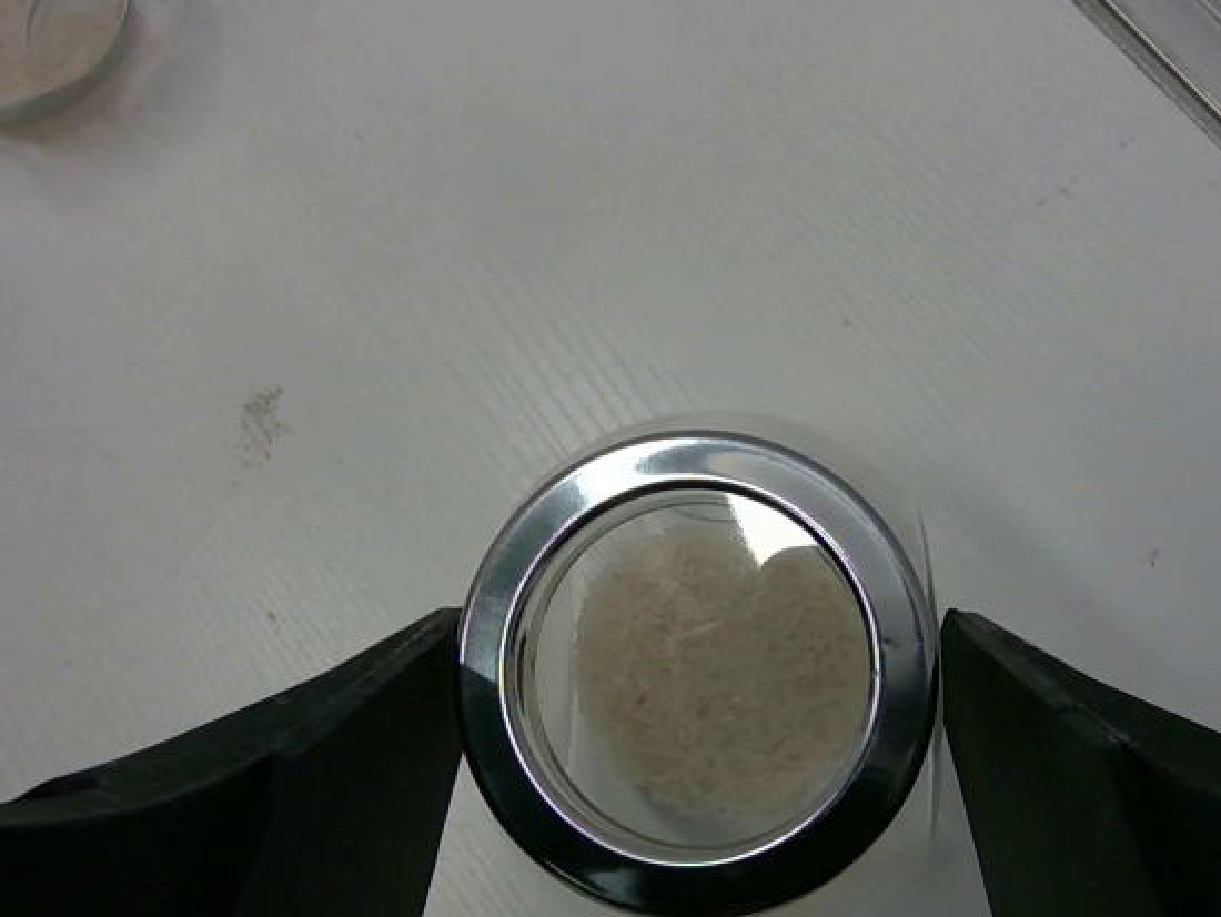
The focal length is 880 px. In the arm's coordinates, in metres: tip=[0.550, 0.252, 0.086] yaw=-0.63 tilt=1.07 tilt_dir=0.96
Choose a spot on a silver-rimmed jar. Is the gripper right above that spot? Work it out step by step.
Silver-rimmed jar: pixel (693, 676)
Spot straight below the gripper: (720, 649)
Error right in the picture ≈ -0.007 m
Error up in the picture ≈ -0.007 m
Picture right, in the arm's axes = (cos(yaw), sin(yaw)) = (cos(-0.63), sin(-0.63)) = (0.808, -0.589)
Picture up, in the arm's axes = (-sin(yaw), cos(yaw)) = (0.589, 0.808)
Move = error right × picture right + error up × picture up = -0.007 × (0.808, -0.589) + (-0.007) × (0.589, 0.808) = (-0.010, -0.002) m
New position = tip + move = (0.550, 0.252) + (-0.010, -0.002) = (0.540, 0.250) m
Length of the move = √((-0.010)² + (-0.002)²) = 0.010 m
Lined up (within 0.02 m)? 0.010 < 0.02, so yes
